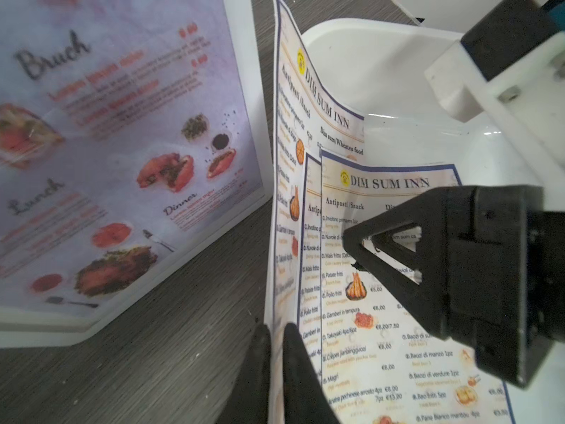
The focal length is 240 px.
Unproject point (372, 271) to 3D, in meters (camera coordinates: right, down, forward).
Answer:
(0.056, 0.034, 0.152)

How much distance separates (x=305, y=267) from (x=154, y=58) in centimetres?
13.0

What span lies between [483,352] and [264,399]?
0.299 feet

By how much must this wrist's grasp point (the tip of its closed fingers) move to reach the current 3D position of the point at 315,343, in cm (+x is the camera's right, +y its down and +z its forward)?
(2.6, 3.8, 7.1)

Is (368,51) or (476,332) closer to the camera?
(476,332)

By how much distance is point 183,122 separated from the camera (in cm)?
9.5

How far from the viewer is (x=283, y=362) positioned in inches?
3.08

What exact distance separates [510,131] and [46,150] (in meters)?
0.186

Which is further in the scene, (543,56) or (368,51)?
(368,51)

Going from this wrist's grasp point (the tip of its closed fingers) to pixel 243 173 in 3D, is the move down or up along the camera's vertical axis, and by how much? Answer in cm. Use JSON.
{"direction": "up", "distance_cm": 7.0}

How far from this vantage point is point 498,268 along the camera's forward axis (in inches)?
3.78

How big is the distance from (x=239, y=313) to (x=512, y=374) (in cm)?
14.3

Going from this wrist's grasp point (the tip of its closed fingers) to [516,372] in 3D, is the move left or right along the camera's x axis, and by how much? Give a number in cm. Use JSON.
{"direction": "right", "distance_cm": 8.8}

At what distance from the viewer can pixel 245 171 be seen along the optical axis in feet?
0.484

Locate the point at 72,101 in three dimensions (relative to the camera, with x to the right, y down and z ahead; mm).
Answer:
(-63, -31, 67)

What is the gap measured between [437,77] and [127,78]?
149 millimetres

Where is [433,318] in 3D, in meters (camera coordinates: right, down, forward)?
(0.070, 0.046, 0.114)

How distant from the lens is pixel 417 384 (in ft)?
0.576

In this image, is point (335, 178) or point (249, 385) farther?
point (335, 178)

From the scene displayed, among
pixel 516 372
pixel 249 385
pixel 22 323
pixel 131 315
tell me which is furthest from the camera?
pixel 131 315

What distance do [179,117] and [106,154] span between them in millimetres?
30

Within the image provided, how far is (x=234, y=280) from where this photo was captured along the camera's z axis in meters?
0.180

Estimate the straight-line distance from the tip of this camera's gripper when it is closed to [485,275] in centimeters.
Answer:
8.8

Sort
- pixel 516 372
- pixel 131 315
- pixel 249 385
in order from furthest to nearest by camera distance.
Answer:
pixel 131 315 → pixel 516 372 → pixel 249 385

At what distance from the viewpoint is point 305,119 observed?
0.152 meters

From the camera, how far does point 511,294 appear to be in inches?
3.65

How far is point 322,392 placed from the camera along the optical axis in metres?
0.065
